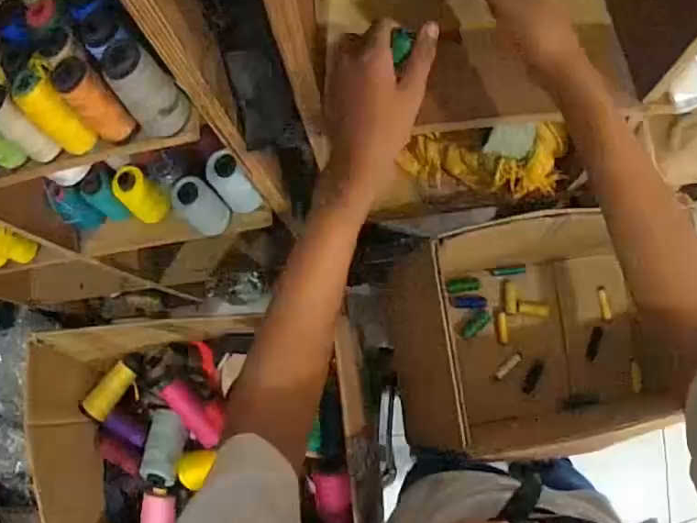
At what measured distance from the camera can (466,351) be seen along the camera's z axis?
36.61 inches

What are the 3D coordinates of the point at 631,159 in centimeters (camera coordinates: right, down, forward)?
(19.8, -7.2, 35.7)

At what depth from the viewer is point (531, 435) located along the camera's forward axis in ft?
2.902

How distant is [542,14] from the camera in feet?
1.244

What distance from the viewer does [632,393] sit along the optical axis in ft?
2.797

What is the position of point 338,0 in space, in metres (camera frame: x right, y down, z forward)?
(-0.016, -0.275, 0.553)

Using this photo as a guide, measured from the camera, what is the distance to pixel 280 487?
0.360 meters

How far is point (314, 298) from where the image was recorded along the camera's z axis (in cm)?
40.4

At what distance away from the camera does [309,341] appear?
40.0cm

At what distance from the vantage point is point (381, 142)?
0.425 meters

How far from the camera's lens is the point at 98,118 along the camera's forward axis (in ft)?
1.495
